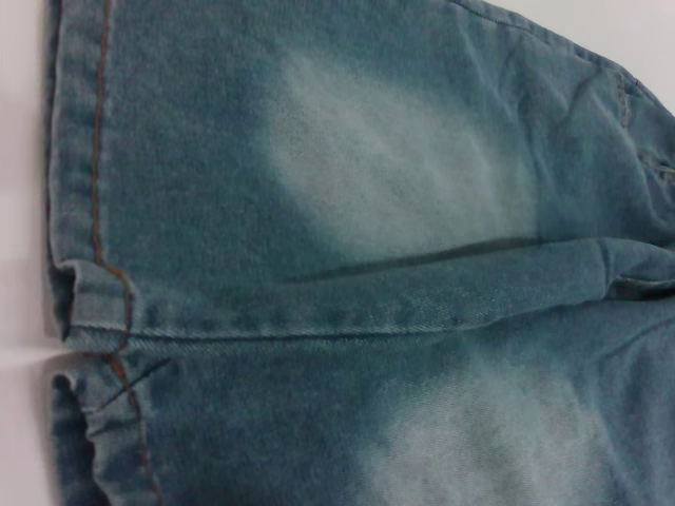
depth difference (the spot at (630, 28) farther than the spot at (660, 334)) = 14 centimetres
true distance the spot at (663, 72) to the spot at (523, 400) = 38 centimetres
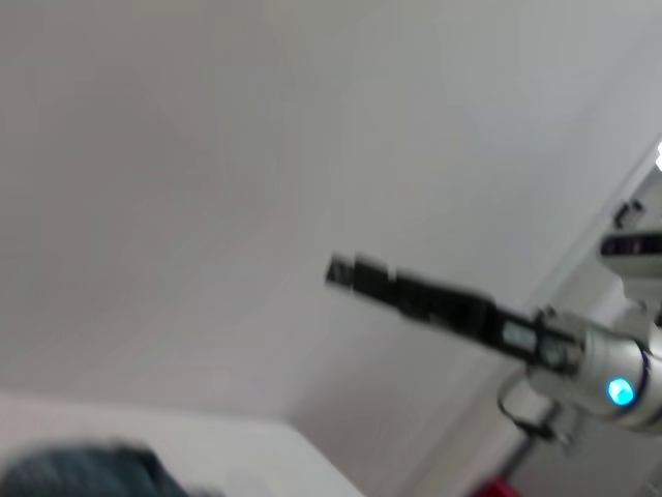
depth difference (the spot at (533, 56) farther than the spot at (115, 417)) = 19 centimetres
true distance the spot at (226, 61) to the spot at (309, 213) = 17 centimetres
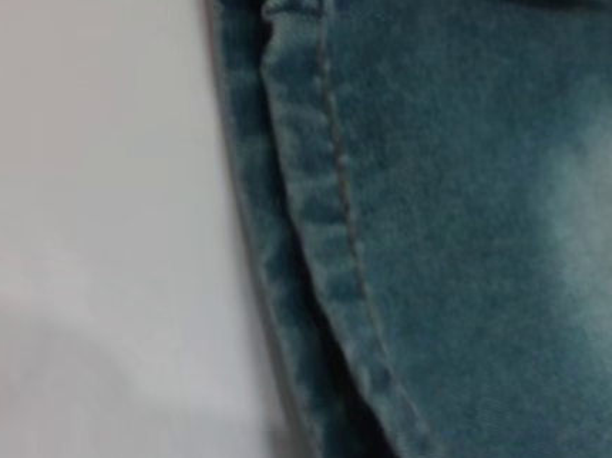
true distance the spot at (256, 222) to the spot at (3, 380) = 6 centimetres
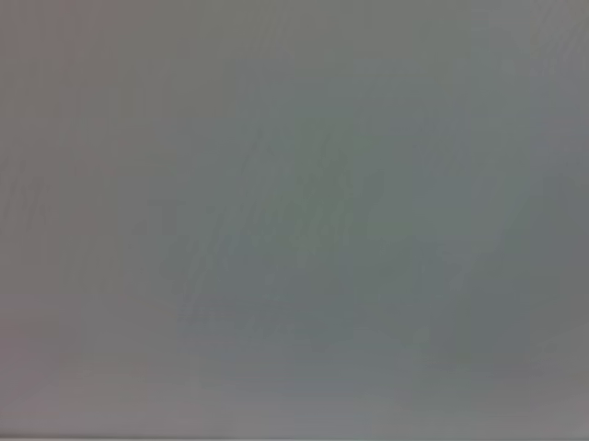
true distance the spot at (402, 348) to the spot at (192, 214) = 18 centimetres
